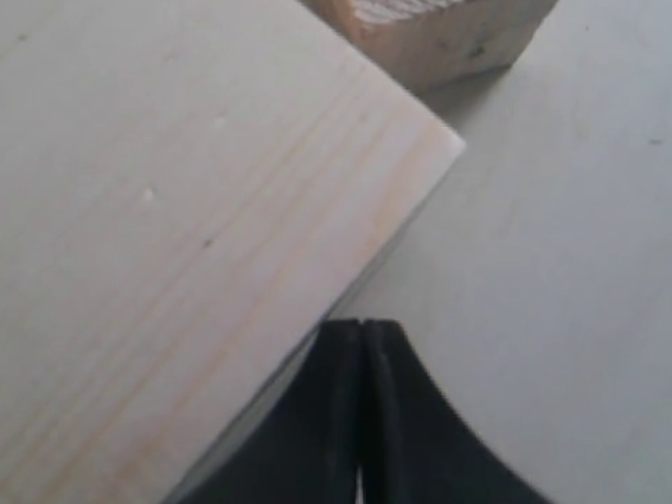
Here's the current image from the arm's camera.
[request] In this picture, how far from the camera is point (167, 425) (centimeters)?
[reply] 9.1 cm
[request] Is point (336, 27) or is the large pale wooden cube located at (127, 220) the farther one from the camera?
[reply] point (336, 27)
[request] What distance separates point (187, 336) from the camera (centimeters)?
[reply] 9.2 cm
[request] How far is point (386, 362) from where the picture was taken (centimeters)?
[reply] 10.0 cm
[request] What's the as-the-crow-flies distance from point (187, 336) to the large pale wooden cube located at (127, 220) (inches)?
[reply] 0.7 in
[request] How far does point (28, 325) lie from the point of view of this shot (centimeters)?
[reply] 9.3 cm
